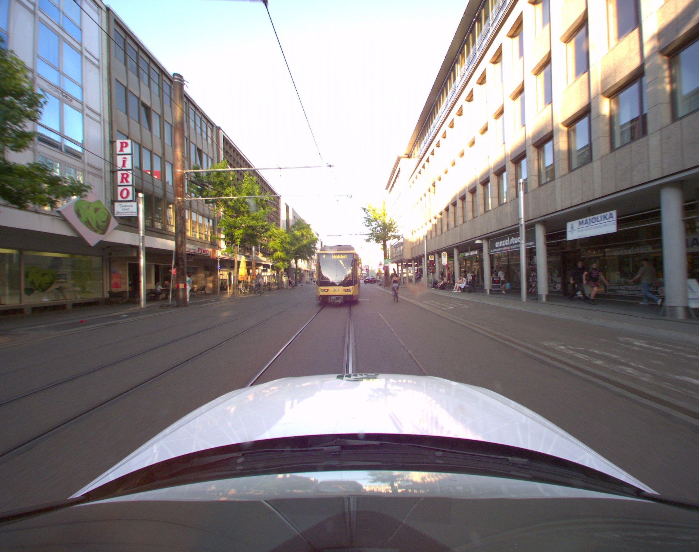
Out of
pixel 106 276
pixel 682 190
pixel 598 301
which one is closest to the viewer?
pixel 682 190

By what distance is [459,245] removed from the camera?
72.1 ft

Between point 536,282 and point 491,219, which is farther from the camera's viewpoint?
point 491,219

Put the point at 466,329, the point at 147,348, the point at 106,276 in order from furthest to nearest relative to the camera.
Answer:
the point at 106,276 > the point at 466,329 > the point at 147,348

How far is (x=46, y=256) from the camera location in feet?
48.4

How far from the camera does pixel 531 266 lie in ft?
43.5

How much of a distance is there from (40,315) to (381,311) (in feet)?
48.6

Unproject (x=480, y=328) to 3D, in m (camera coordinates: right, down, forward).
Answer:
(3.70, 1.58, 7.68)

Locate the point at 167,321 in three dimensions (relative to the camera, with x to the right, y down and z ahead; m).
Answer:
(-7.05, 1.76, 9.85)

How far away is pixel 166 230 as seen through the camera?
19886mm

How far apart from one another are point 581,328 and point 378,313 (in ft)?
20.8

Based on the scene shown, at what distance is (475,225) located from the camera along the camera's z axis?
60.1ft

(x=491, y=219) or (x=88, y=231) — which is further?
(x=491, y=219)

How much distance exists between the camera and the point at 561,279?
15472 mm

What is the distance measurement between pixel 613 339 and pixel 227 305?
16457 millimetres

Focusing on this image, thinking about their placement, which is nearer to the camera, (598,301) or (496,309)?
(496,309)

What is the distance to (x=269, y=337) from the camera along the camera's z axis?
7043mm

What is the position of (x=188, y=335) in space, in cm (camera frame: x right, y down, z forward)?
(-487, 177, 768)

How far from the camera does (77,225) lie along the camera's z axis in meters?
10.8

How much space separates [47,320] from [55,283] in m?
3.53

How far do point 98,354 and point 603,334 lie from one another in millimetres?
11674

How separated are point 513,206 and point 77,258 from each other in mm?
24448

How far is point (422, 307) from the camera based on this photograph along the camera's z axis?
13.1 meters
